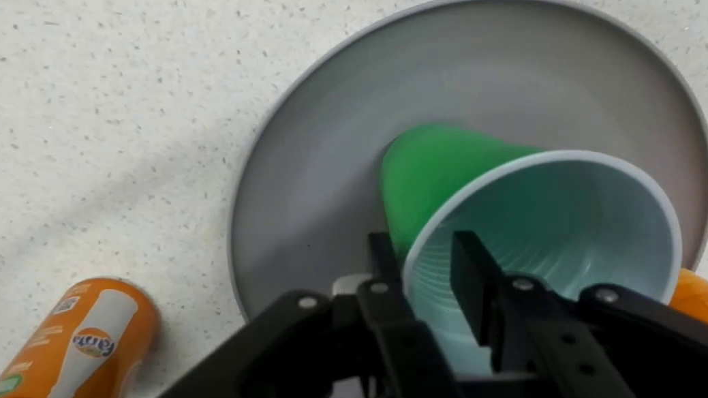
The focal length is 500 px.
(1) how far between the spot at pixel column 347, row 126 and the spot at pixel column 651, row 315
Report lengths in millimeters.
Solution: 172
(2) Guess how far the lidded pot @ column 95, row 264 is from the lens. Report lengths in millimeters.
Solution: No lidded pot visible
(3) Where in the image do you see the round grey plate, and how far from the camera (in millimeters)?
Solution: column 309, row 183, 268 mm
(4) Camera distance of the spot at pixel column 463, row 123 (millimeters)?
Solution: 262
